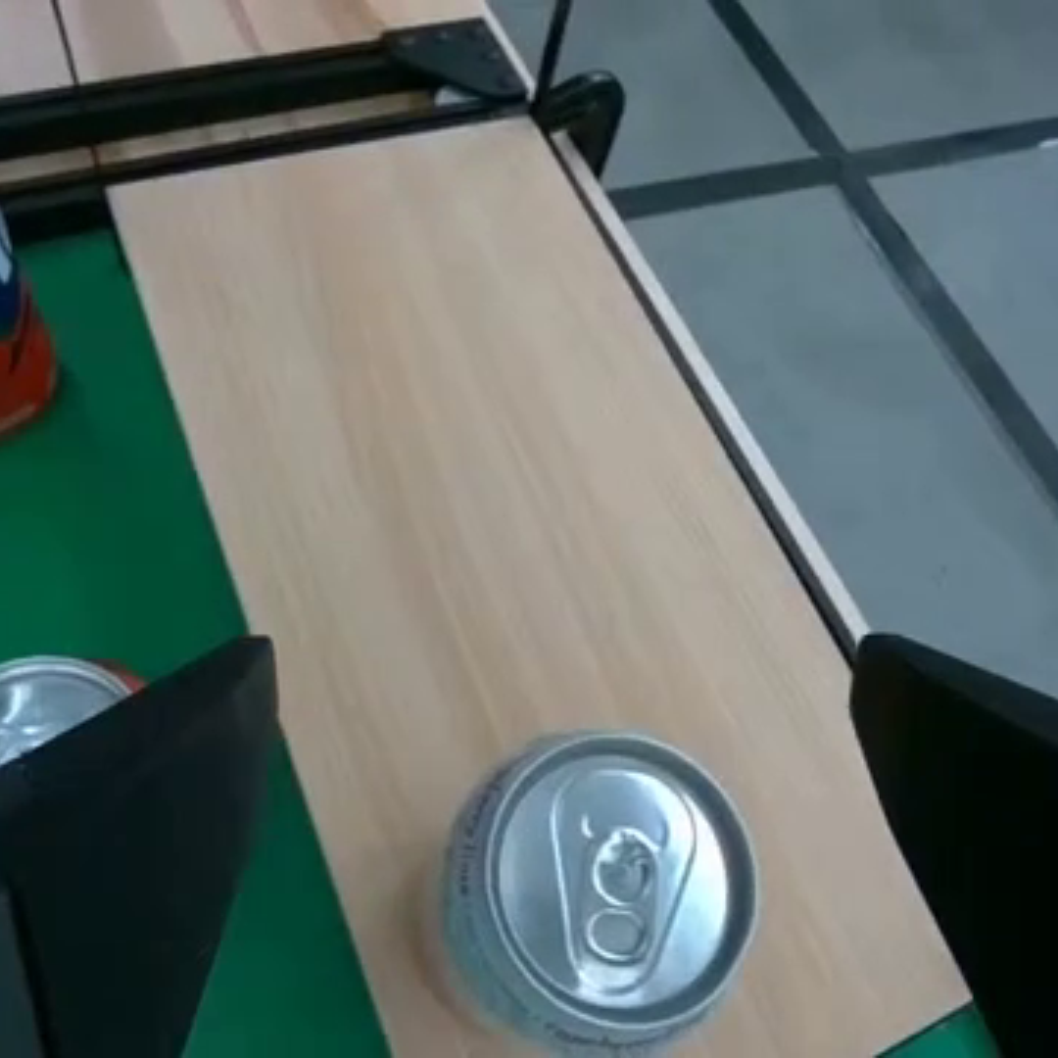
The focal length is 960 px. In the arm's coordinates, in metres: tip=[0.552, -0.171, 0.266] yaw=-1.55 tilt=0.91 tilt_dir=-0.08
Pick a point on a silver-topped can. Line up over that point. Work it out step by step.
Silver-topped can: pixel (598, 880)
Where the gripper would land: (497, 850)
Offset right in the picture ~ 0.019 m
Offset up in the picture ~ -0.005 m
Picture right, in the arm's axes = (cos(yaw), sin(yaw)) = (cos(-1.55), sin(-1.55)) = (0.021, -1.000)
Picture up, in the arm's axes = (-sin(yaw), cos(yaw)) = (1.000, 0.021)
Move = offset right * picture right + offset up * picture up = 0.019 * (0.021, -1.000) + (-0.005) * (1.000, 0.021) = (-0.005, -0.019) m
Goal = tip + move = (0.552, -0.171) + (-0.005, -0.019) = (0.547, -0.190) m
Distance to move = sqrt((-0.005)**2 + (-0.019)**2) = 0.01965 m
Lined up to begin with (within 0.02 m)? 0.01965 < 0.02, so yes
